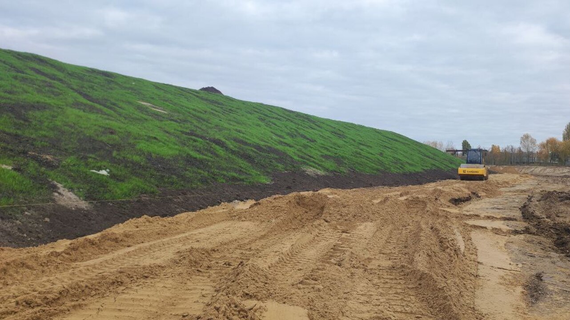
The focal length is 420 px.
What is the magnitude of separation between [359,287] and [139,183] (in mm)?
11177

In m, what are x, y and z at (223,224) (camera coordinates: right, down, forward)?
(-1.75, 1.83, 12.03)

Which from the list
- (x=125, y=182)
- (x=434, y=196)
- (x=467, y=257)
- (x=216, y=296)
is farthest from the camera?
(x=434, y=196)

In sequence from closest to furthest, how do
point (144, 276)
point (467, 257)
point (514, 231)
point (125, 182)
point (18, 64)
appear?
1. point (144, 276)
2. point (467, 257)
3. point (514, 231)
4. point (125, 182)
5. point (18, 64)

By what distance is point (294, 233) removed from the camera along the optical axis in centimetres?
1052

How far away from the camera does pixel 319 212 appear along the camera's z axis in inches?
518

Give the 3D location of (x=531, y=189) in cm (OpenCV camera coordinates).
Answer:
(1566, 188, 2684)

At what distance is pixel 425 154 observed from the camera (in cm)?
6281

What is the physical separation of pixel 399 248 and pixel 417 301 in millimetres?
3187

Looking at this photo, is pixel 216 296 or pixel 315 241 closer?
pixel 216 296

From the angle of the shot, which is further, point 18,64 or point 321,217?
point 18,64

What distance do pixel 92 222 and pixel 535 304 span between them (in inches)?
418

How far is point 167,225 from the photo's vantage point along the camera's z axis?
38.1ft

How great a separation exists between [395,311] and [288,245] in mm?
3760

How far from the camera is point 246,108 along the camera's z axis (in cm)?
4791

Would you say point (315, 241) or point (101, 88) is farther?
point (101, 88)

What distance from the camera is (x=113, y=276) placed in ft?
22.3

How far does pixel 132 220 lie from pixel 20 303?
660cm

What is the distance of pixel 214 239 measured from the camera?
32.1 ft

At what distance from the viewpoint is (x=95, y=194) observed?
13375 mm

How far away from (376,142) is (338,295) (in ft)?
169

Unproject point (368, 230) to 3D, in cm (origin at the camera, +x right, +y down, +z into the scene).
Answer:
(220, 186, 1107)

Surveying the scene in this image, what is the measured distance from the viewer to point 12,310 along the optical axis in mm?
5527
